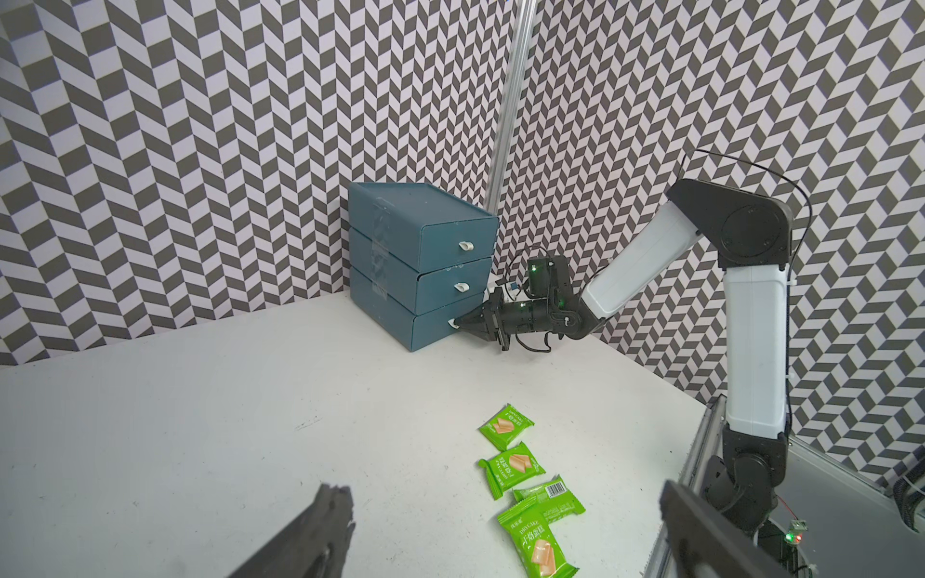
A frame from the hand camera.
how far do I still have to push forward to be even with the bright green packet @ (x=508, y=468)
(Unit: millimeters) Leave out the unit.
233
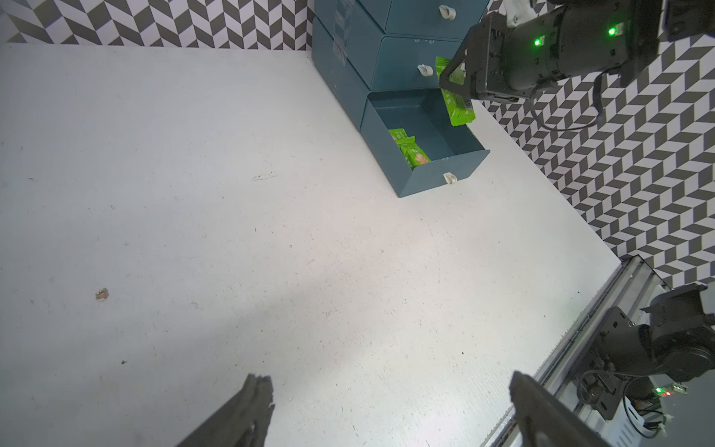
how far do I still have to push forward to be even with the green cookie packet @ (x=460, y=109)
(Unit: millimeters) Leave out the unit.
335
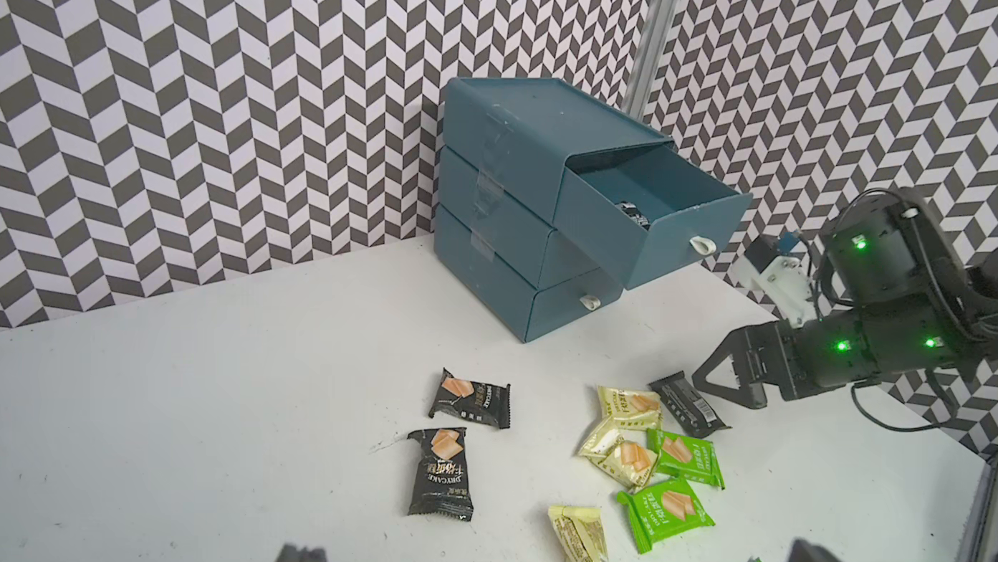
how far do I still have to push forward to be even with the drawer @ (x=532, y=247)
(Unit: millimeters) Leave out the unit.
416
